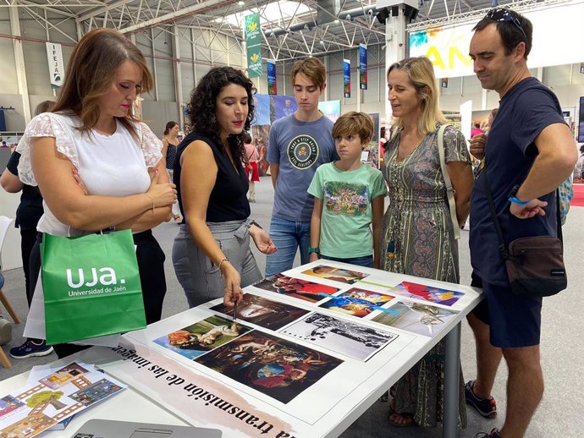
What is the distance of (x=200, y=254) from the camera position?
1496 millimetres

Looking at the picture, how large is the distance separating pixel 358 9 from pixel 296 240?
11747 millimetres

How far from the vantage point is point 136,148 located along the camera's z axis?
50.2 inches

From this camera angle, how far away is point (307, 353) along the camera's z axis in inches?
42.1

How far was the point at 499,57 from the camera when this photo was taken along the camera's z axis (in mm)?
1373

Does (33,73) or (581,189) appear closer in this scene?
(581,189)

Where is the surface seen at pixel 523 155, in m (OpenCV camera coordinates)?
(0.70, -0.19, 1.30)

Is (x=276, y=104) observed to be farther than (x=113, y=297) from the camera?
Yes

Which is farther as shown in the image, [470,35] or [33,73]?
[33,73]

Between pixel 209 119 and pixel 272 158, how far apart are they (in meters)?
0.86

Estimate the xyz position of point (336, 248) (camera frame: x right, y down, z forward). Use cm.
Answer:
(20, 13, 196)

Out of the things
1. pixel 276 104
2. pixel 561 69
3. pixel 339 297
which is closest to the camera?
pixel 339 297

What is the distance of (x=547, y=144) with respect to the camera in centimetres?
118

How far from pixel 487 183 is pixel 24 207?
8.33 ft

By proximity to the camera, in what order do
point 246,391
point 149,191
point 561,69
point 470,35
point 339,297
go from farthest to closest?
point 561,69 > point 470,35 > point 339,297 > point 149,191 > point 246,391

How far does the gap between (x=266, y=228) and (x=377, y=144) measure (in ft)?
18.8

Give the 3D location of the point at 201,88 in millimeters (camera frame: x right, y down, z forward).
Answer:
(-313, -454, 1496)

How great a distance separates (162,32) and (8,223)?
14441mm

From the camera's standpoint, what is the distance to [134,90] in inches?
48.0

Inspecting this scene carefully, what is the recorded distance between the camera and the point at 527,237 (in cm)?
135

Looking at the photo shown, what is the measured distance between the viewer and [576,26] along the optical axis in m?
5.40

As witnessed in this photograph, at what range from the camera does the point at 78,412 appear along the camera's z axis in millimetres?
840

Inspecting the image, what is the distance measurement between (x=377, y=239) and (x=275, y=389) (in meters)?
1.15
